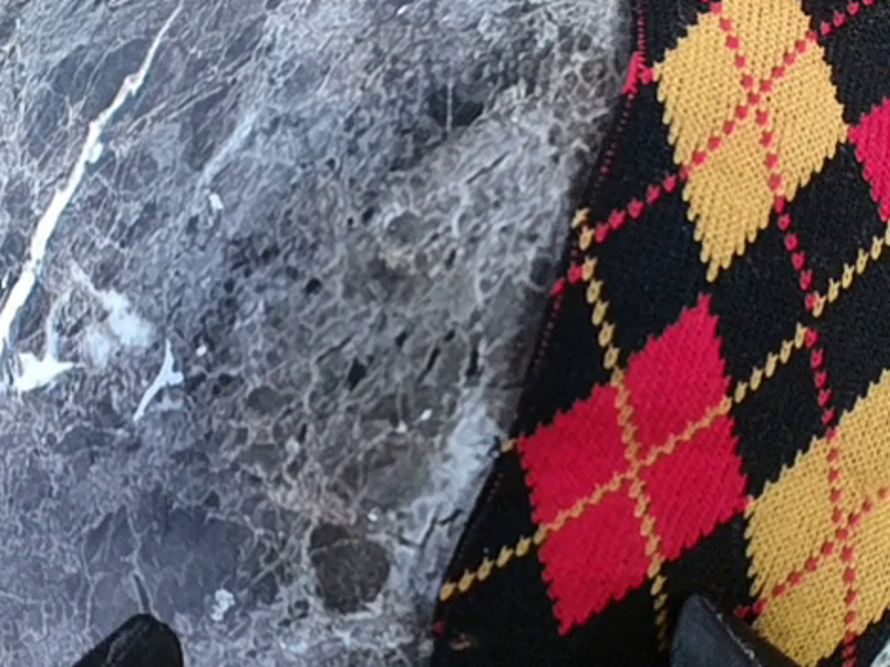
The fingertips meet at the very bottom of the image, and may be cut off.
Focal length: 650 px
How far is the sock located at column 754, row 381 from my fingertips? Don't use digits.
six centimetres
